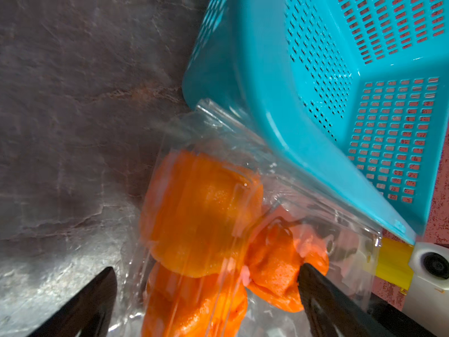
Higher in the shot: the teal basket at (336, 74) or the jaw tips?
the teal basket at (336, 74)
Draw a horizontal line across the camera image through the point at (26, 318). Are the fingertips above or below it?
above
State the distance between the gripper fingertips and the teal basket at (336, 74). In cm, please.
30.7 cm
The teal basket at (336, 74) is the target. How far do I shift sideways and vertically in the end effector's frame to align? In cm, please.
right: 18.4 cm and up: 7.7 cm
